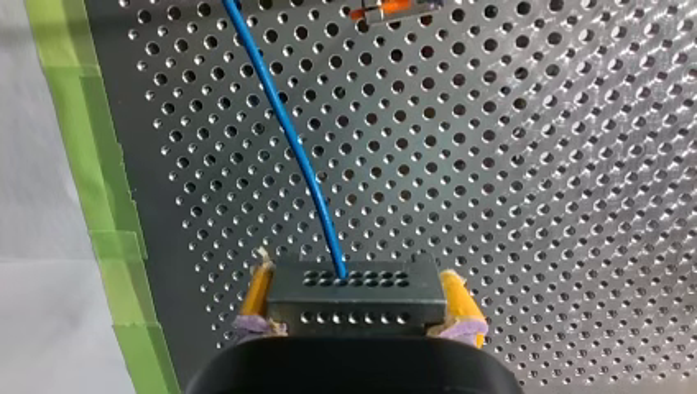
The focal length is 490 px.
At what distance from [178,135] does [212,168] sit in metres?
0.033

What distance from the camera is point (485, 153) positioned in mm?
350

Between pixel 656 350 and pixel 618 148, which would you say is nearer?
pixel 618 148

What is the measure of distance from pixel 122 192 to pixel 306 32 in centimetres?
18.5

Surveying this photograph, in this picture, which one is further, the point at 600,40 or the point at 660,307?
the point at 660,307

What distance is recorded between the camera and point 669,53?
316 millimetres

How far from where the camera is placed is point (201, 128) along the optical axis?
35.4 centimetres

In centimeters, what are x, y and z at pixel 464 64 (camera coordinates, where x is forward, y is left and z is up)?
(32.6, -7.5, 9.6)

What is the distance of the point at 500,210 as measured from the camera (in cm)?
36.9

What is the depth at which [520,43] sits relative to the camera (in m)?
0.322

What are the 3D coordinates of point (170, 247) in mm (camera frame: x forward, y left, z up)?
(396, 144, -29)

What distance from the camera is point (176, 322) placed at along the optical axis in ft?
1.406

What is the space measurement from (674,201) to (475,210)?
0.142 meters

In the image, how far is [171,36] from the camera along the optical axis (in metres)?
0.326

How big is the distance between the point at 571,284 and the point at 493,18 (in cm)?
21.5

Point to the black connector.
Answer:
[354, 296]

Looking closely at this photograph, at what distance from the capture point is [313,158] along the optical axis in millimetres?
358

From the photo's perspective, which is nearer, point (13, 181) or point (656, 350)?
point (13, 181)
